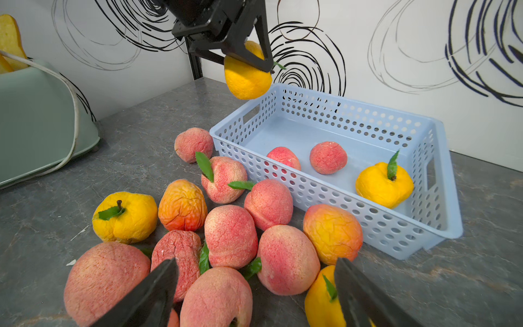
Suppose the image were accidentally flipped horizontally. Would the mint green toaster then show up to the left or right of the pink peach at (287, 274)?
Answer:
Right.
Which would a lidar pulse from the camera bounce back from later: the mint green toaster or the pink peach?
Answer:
The mint green toaster.
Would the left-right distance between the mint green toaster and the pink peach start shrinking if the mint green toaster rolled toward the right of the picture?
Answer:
Yes.
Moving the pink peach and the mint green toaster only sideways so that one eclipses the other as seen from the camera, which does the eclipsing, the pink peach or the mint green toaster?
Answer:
The pink peach.
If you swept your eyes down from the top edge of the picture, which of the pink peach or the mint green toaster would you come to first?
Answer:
The mint green toaster.
